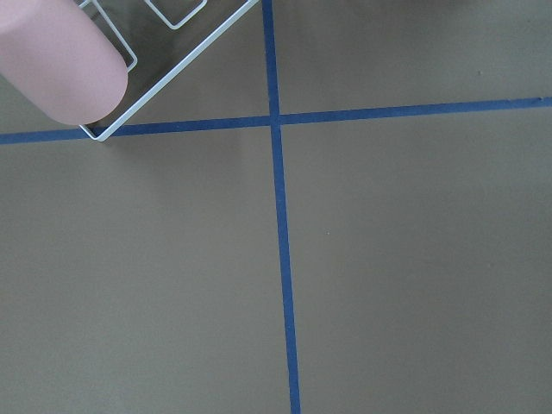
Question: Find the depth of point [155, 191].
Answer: 39.4 centimeters

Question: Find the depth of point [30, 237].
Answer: 39.3 centimeters

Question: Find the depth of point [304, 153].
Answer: 39.7 centimeters

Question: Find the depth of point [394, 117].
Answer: 39.8 centimeters

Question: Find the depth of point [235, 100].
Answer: 39.3 centimeters

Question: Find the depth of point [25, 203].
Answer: 39.1 centimeters

